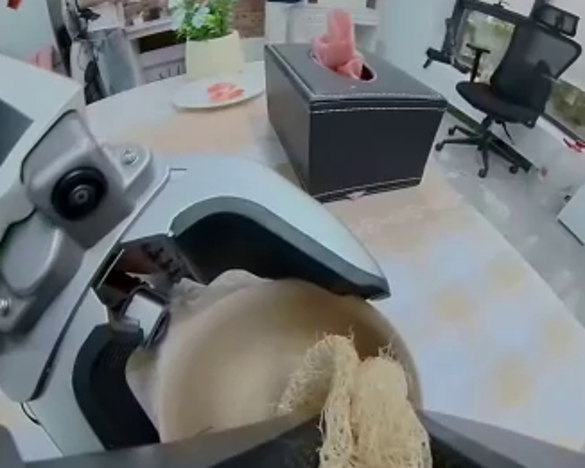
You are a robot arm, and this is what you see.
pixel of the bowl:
[228, 355]
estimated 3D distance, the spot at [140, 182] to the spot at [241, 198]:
1.6 in
